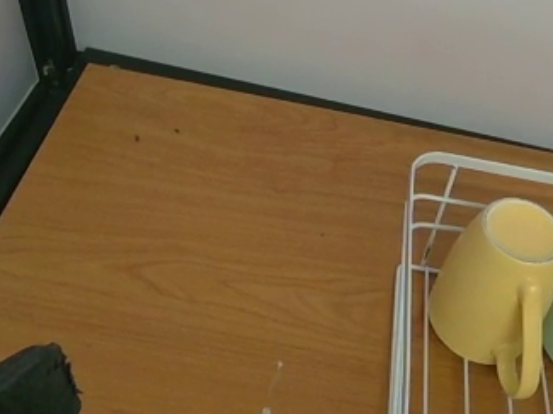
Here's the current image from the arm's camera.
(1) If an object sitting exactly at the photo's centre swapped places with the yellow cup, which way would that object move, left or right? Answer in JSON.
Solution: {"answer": "right"}
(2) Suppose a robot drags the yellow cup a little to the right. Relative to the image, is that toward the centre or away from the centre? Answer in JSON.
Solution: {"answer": "away from the centre"}
